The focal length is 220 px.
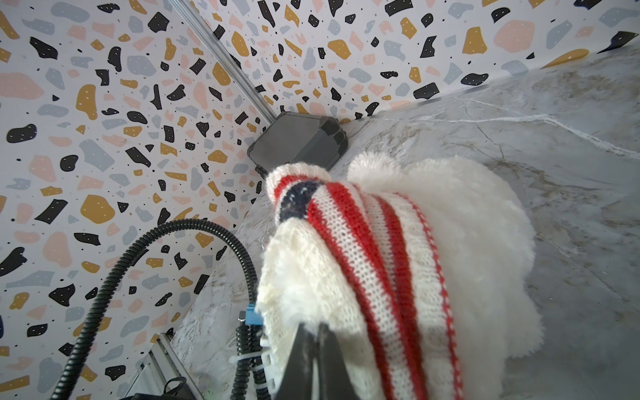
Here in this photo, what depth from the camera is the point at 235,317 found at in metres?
0.499

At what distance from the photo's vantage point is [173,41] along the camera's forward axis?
657mm

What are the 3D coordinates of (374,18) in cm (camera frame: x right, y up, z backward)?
(13.2, 37.5, -50.2)

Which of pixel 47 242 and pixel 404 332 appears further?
pixel 47 242

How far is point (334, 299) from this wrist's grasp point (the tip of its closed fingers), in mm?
22

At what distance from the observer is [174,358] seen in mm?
531

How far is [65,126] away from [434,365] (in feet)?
2.549

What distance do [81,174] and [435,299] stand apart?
0.746 meters

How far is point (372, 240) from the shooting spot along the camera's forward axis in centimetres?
8.8

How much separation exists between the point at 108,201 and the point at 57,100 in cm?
22.8

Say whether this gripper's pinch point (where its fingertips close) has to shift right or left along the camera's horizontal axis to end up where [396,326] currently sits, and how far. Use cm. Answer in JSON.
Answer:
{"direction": "right", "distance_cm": 3.0}

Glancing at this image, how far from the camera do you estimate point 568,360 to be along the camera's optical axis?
212mm

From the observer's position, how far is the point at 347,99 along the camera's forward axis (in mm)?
690

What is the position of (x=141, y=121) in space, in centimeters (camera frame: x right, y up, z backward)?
(-47.0, 19.2, -60.9)

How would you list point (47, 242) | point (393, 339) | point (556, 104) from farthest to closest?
point (47, 242), point (556, 104), point (393, 339)

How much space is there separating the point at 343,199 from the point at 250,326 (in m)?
0.133

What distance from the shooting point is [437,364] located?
0.278 ft

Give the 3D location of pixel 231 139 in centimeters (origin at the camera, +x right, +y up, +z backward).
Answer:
(-28.9, 18.8, -78.0)

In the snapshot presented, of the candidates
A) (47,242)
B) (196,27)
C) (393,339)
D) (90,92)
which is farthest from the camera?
(196,27)

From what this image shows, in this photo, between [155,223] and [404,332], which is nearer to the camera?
[404,332]

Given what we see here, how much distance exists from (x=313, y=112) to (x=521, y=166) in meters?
0.595

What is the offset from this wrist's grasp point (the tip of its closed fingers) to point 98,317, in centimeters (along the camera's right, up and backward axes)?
(-15.4, -3.0, -6.6)

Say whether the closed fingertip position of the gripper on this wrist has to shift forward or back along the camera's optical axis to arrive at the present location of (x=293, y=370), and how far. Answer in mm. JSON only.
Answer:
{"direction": "back", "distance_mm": 29}

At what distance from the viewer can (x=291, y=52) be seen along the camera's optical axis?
0.649 meters

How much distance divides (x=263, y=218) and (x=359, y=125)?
15.06 inches

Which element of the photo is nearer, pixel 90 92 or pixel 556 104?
pixel 556 104

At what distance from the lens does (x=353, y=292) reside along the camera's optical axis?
0.084m
